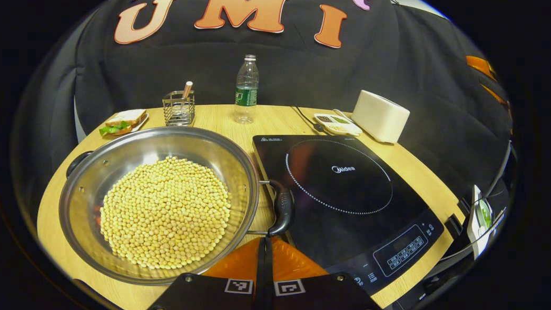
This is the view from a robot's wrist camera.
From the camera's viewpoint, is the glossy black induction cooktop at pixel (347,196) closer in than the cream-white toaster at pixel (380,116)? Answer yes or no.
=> yes
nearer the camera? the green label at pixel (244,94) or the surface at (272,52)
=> The green label at pixel (244,94) is nearer.
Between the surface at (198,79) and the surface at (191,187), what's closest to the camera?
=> Pretty sure it's the surface at (191,187).
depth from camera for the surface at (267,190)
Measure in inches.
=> Roughly 10.1 inches.
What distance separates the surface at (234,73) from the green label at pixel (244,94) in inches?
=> My estimate is 11.3 inches.
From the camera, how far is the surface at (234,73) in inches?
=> Roughly 24.0 inches.
